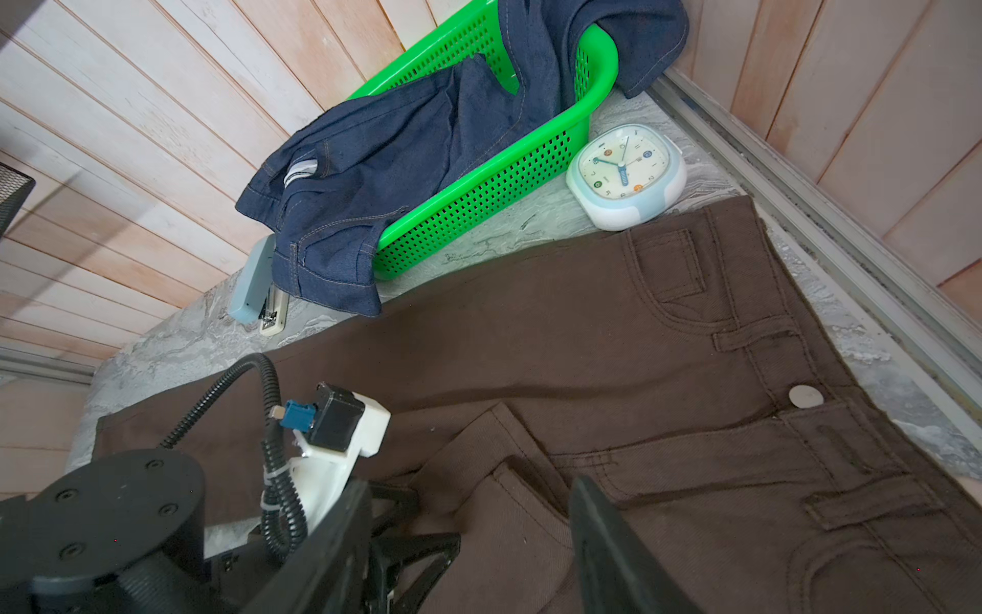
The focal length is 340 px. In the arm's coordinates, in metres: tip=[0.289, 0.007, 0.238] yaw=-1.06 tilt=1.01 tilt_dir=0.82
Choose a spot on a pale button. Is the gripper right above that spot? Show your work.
Pale button: at (806, 397)
Where the gripper would land: (583, 489)
Error right in the picture ≈ 0.153 m
Error up in the picture ≈ 0.050 m
Picture right, in the arm's axes = (cos(yaw), sin(yaw)) = (cos(-1.06), sin(-1.06)) = (0.489, -0.872)
Picture up, in the arm's axes = (-sin(yaw), cos(yaw)) = (0.872, 0.489)
Move = error right * picture right + error up * picture up = 0.153 * (0.489, -0.872) + 0.050 * (0.872, 0.489) = (0.118, -0.109) m
Target = tip + move = (0.289, 0.007) + (0.118, -0.109) = (0.407, -0.102) m
Length of the move = sqrt(0.118^2 + (-0.109)^2) = 0.161 m
Lined up (within 0.02 m)? 0.161 >= 0.02, so no
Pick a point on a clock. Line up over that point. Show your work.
Clock: at (625, 175)
Where the gripper would land: (583, 489)
Error right in the picture ≈ 0.083 m
Error up in the picture ≈ 0.253 m
Picture right, in the arm's axes = (cos(yaw), sin(yaw)) = (cos(-1.06), sin(-1.06)) = (0.489, -0.872)
Picture up, in the arm's axes = (-sin(yaw), cos(yaw)) = (0.872, 0.489)
Move = error right * picture right + error up * picture up = 0.083 * (0.489, -0.872) + 0.253 * (0.872, 0.489) = (0.261, 0.051) m
Target = tip + move = (0.289, 0.007) + (0.261, 0.051) = (0.550, 0.058) m
Length of the move = sqrt(0.261^2 + 0.051^2) = 0.266 m
Lined up before the move (within 0.02 m)? 0.266 >= 0.02, so no
